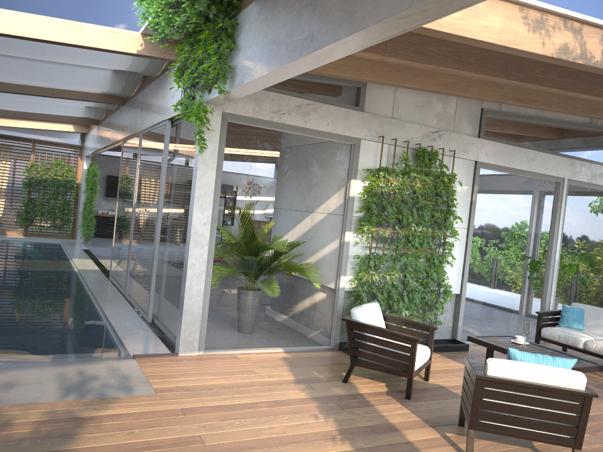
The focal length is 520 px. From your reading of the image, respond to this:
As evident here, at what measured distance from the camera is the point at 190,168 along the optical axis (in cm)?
611

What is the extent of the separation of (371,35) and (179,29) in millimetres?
3017

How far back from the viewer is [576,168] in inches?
332

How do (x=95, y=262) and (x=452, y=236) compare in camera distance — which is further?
(x=95, y=262)

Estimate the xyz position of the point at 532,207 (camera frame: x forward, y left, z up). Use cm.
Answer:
(809, -358, 29)

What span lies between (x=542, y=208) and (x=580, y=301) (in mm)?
1919

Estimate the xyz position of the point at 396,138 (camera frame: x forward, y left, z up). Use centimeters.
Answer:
(670, -121, 113)

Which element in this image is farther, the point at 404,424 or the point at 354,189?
the point at 354,189

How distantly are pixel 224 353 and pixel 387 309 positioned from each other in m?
2.15

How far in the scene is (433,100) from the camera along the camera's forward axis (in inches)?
275

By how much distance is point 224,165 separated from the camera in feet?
18.8

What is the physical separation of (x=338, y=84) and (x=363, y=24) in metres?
3.47

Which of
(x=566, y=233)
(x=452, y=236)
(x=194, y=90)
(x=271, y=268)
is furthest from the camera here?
(x=566, y=233)

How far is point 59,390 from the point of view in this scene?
14.1 ft

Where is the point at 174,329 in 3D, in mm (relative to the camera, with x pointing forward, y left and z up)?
(6143, 1493, -1216)

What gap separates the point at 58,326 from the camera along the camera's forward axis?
21.6 ft

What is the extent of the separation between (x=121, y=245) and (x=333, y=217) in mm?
4651

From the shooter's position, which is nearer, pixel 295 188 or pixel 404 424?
pixel 404 424

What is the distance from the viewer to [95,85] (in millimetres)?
9055

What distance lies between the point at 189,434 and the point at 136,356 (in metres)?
1.89

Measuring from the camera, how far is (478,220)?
7.57 meters

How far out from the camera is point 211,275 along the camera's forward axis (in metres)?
5.70

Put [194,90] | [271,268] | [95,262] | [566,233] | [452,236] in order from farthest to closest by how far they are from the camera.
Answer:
[95,262] → [566,233] → [452,236] → [271,268] → [194,90]
